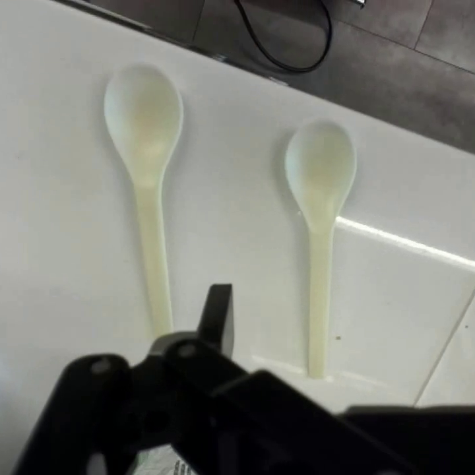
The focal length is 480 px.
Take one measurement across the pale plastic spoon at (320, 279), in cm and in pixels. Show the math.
Real span ≈ 14.7 cm
Endpoints: (320, 122), (320, 377)
Apparent span = 377 - 122 = 255 px
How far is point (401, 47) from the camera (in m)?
1.071
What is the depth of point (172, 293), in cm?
26.7
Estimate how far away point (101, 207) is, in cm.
25.0
